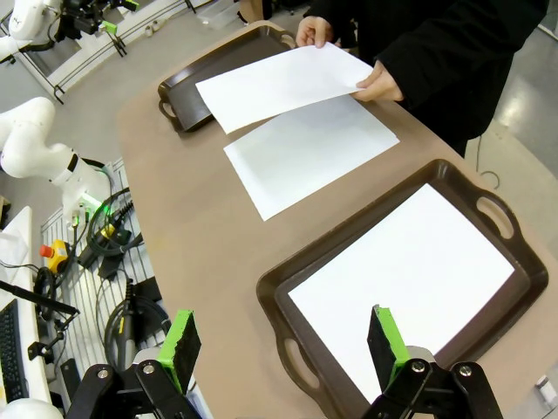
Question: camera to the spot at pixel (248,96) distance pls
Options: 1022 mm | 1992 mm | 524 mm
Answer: 524 mm

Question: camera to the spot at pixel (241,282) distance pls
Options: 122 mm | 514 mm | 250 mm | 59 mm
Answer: 514 mm

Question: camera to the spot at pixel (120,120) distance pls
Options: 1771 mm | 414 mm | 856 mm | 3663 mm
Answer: 856 mm

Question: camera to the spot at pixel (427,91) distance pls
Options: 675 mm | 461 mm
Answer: 461 mm

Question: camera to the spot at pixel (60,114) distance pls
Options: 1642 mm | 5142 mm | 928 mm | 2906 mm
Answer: 2906 mm

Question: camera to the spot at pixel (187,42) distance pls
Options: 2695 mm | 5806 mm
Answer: 2695 mm

